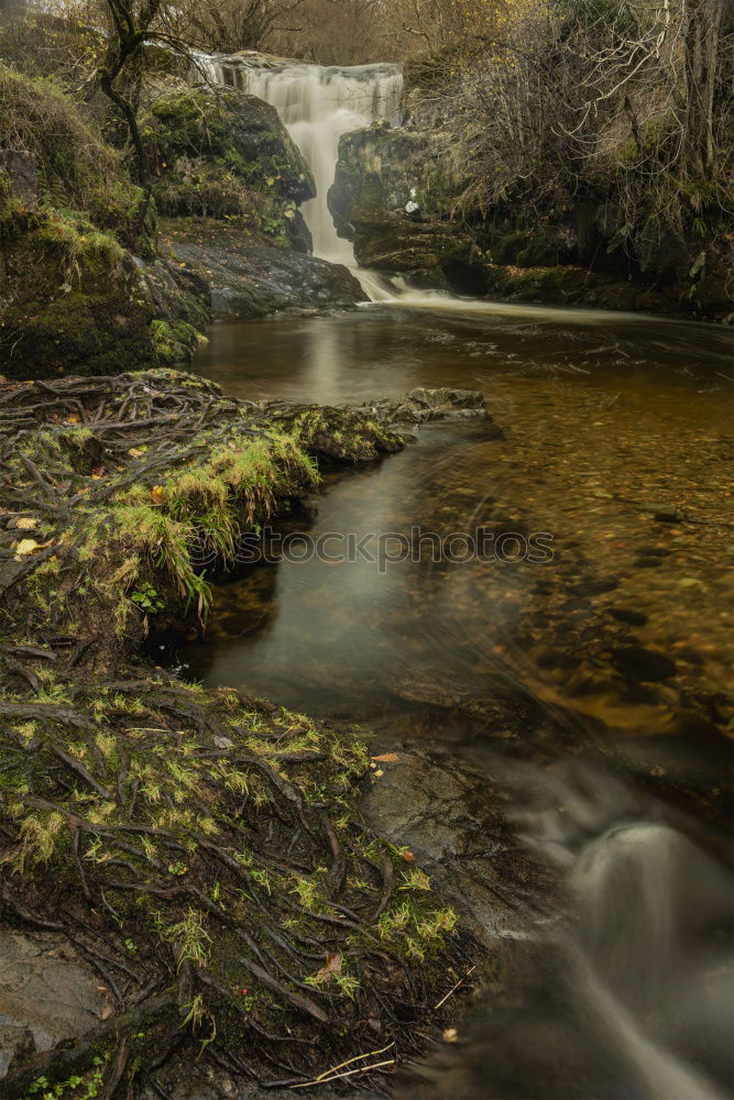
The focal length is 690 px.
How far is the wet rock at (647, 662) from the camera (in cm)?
355.1
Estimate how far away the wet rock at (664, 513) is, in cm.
516.0
